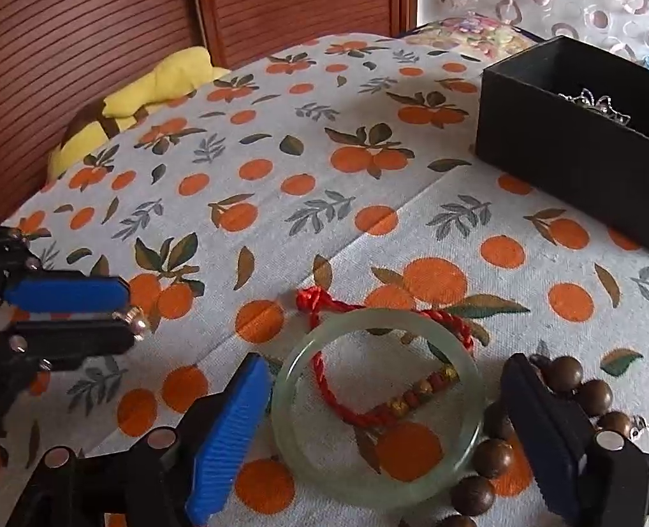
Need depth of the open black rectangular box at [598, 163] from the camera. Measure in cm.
approx. 14.9 centimeters
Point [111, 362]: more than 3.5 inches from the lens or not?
yes
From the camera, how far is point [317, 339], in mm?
approx. 144 millimeters
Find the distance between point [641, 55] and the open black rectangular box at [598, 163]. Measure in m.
approx. 1.960 meters
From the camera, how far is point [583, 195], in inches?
approx. 6.6 inches
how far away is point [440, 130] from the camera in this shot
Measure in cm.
approx. 23.6 centimeters
